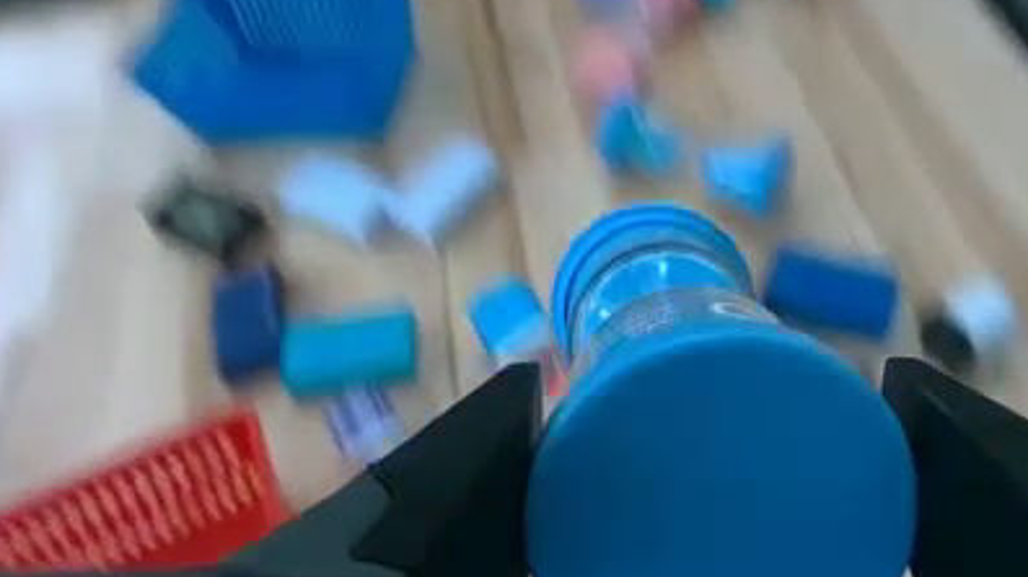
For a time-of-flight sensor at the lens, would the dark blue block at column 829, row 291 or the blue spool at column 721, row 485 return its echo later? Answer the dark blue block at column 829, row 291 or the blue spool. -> The dark blue block
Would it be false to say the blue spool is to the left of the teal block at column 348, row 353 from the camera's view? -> Yes
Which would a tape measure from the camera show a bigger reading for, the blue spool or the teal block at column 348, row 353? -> The teal block
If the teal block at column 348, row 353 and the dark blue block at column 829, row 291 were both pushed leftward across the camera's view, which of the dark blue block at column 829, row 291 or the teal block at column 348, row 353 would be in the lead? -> The teal block
